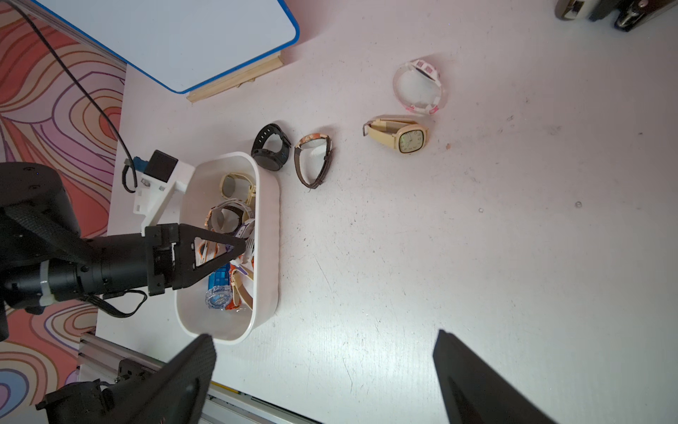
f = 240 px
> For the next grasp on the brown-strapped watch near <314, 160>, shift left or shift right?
left
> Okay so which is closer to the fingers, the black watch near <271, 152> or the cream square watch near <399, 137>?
the cream square watch
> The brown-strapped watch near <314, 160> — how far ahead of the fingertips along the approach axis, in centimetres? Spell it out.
twenty-nine centimetres
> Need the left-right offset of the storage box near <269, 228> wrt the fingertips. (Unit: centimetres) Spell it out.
nine centimetres left
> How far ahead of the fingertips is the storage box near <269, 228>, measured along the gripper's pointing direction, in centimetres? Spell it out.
twenty-four centimetres
